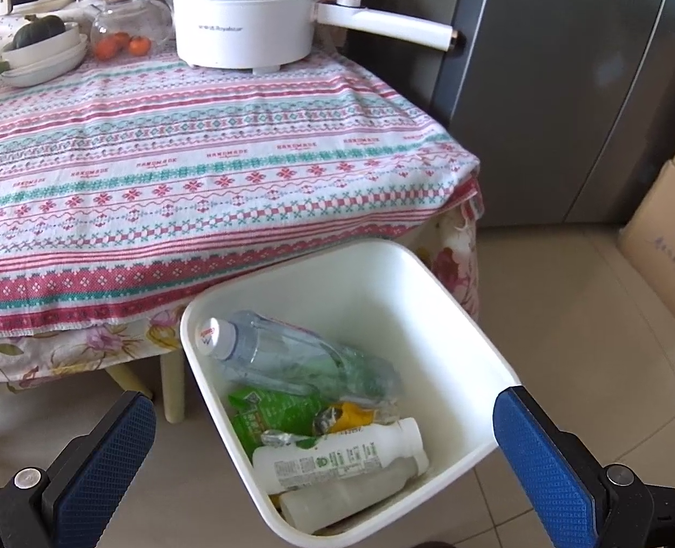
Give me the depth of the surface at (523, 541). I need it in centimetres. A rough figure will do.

It's about 41 centimetres away.

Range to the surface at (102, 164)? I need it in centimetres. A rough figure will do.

I'd estimate 32 centimetres.

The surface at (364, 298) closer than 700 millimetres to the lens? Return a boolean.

true

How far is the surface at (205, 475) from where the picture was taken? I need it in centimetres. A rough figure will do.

Its depth is about 43 centimetres.

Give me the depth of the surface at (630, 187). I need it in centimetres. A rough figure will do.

85 centimetres from the camera.

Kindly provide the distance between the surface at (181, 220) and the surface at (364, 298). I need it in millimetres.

~206 millimetres

